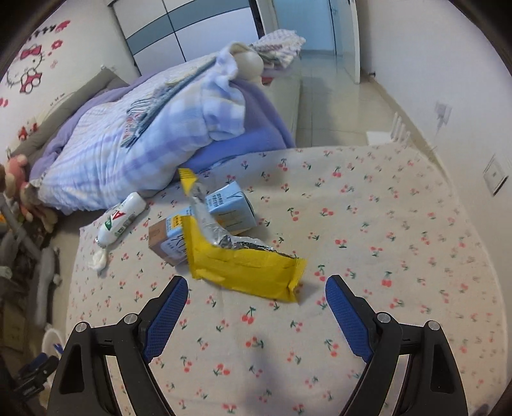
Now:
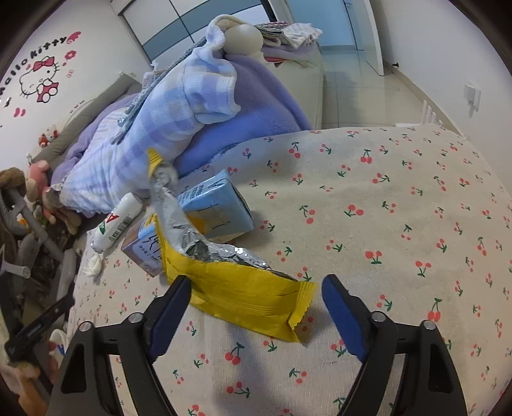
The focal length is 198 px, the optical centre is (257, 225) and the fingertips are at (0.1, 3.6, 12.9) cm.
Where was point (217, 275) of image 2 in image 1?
[242, 258]
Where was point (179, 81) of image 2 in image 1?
[197, 102]
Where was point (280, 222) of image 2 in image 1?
[273, 219]
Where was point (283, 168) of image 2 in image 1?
[273, 178]
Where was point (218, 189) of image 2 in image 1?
[237, 200]
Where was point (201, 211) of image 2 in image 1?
[222, 215]
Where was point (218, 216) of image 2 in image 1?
[234, 218]
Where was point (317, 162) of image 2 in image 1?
[300, 175]
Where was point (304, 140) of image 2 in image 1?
[290, 157]
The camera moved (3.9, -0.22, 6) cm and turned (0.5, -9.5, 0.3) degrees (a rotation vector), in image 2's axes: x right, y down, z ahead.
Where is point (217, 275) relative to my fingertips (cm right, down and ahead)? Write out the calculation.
In image 1: (242, 258)
Lens distortion: small
Without the rotation = (242, 258) rotated by (-0.5, 9.5, -0.3) degrees = (275, 260)
Shift in x = 275 - 217 = 58 px
Pixels from centre = 275 - 257 = 18 px
Depth = (focal length * move right - pixels from centre * move ahead) / shift = (198 * 3.9 - 18 * 6) / 58 = (772.2 - 108) / 58 = 664.2 / 58 = 11.5 cm
Right of the camera ~ -2.4 cm
Down from the camera ~ 3.0 cm
From the fingertips = (right, down, depth) - fingertips = (-2.4, 3.0, 11.5) - (0.1, 3.6, 12.9) = (-2.5, -0.6, -1.4) cm
Between the fingers? maybe
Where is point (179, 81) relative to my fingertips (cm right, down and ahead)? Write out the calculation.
In image 1: (197, 102)
Lens distortion: too large to triangulate
Depth ~ 14.8 cm
Right of the camera ~ -7.9 cm
Down from the camera ~ -14.5 cm
From the fingertips = (right, down, depth) - fingertips = (-7.9, -14.5, 14.8) - (0.1, 3.6, 12.9) = (-8.0, -18.1, 1.9) cm
Between the fingers? no
